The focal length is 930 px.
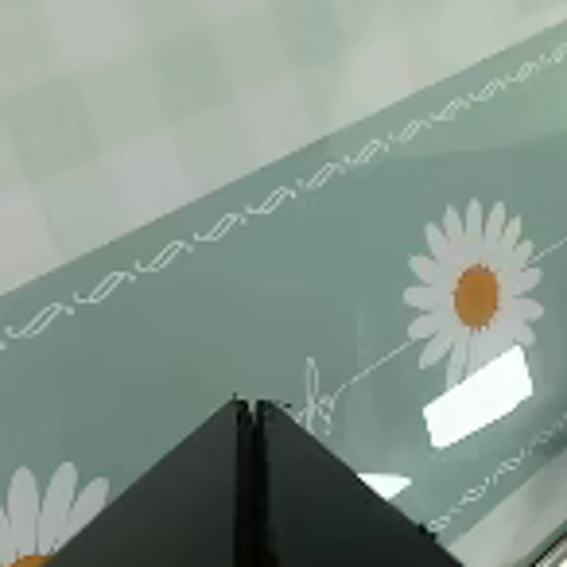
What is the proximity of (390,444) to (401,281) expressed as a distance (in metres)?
0.094

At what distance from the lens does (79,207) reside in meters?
0.425

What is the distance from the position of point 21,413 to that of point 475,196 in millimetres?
302

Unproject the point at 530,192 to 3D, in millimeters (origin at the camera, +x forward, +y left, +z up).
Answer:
(596, -157, 58)

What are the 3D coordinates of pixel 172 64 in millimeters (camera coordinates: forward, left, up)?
(448, 53, 105)

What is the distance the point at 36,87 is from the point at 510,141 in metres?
0.303

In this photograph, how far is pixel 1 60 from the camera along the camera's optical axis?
1.320 feet

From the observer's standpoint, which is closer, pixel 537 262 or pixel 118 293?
pixel 118 293

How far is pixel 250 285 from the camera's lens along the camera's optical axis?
47.9cm

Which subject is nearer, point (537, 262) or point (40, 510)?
point (40, 510)

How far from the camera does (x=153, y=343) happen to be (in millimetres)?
449

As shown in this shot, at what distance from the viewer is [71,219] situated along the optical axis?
42.3 cm

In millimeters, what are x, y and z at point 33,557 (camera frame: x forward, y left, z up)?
(420, 113, -124)

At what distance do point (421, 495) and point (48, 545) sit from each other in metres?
0.228

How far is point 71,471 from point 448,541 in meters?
0.252

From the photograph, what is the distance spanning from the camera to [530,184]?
59.6cm

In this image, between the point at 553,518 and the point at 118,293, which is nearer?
the point at 118,293

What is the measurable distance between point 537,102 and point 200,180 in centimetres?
25.1

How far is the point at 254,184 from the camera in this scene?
0.478m

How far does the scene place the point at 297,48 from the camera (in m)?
0.488

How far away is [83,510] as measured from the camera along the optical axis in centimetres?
43.2
